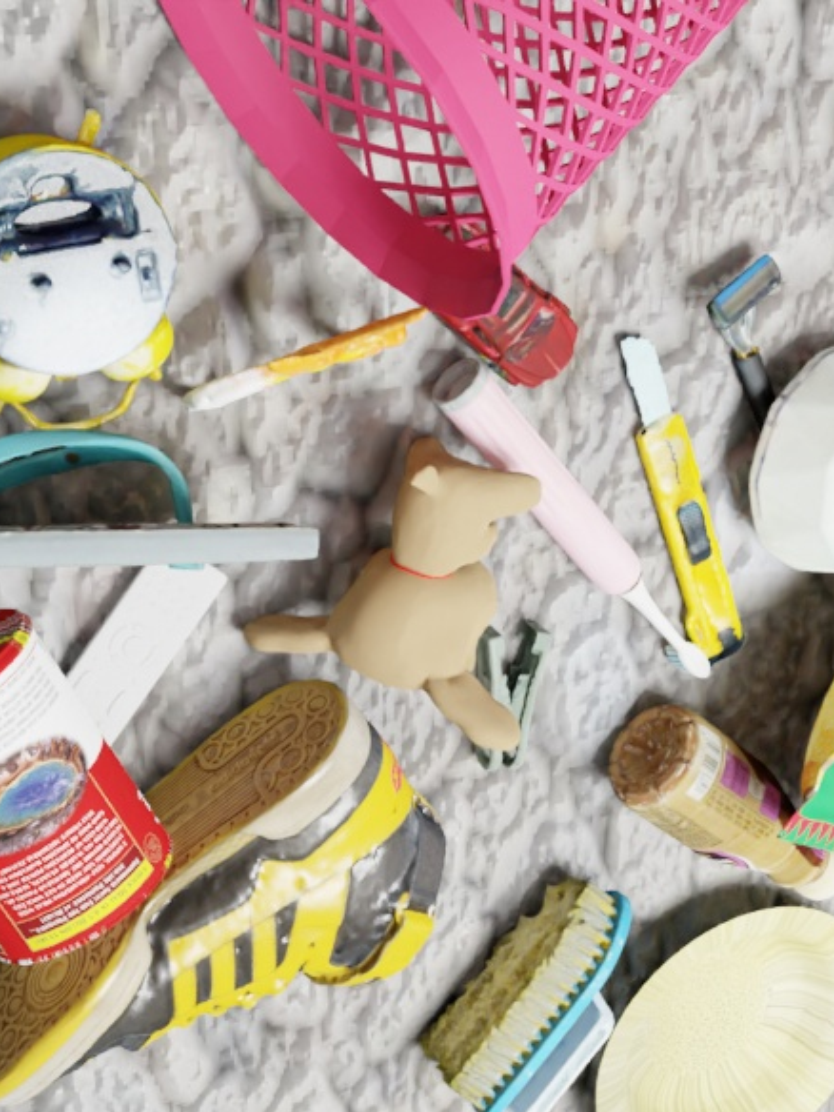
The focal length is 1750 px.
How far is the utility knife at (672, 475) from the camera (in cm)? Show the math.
Edges: (631, 332), (722, 659)
True size across the view ≈ 16.6 cm
Size in the image = √((722 − 631)² + (659 − 332)²) = 339 px
Depth = focal length × true size ÷ size in the image = 1750 × 16.6 ÷ 339 = 85.7 cm
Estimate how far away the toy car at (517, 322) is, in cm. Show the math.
Edges: (434, 313), (573, 353)
True size across the view ≈ 6.2 cm
Size in the image = √((573 − 434)² + (353 − 313)²) = 145 px
Depth = focal length × true size ÷ size in the image = 1750 × 6.2 ÷ 145 = 74.8 cm
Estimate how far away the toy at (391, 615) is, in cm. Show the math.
Edges: (245, 624), (520, 741)
True size across the view ≈ 13.0 cm
Size in the image = √((520 − 245)² + (741 − 624)²) = 299 px
Depth = focal length × true size ÷ size in the image = 1750 × 13.0 ÷ 299 = 76.1 cm
